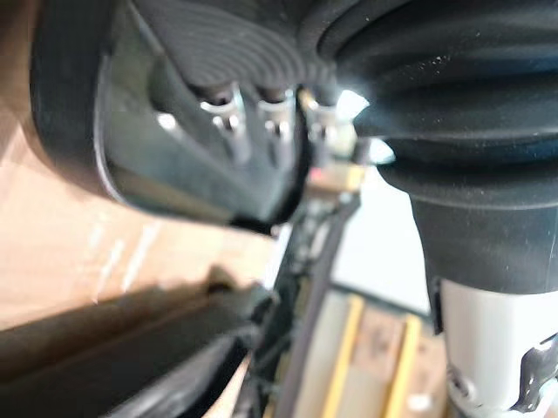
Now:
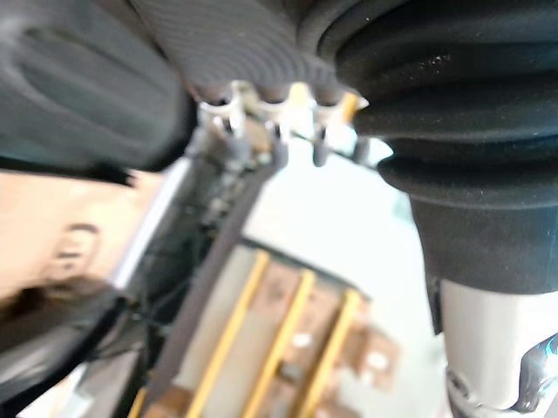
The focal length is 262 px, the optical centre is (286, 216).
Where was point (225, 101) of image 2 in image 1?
on the gripper
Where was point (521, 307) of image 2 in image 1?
on the gripper
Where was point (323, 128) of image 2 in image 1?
moved
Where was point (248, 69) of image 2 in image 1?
on the gripper
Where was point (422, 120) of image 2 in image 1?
on the gripper
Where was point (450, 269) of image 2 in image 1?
on the gripper
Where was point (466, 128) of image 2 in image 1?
on the gripper
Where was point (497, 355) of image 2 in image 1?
on the gripper
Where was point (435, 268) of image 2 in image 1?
on the gripper
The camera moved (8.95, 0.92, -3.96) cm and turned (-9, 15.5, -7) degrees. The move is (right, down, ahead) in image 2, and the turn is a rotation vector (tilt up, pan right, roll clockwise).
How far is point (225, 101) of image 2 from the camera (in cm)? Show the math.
Same point in image 1: it moves with the camera, so can't triangulate
Depth ≈ 11.9 cm
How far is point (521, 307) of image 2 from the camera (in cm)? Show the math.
Same point in image 1: it moves with the camera, so can't triangulate
Depth ≈ 5.7 cm
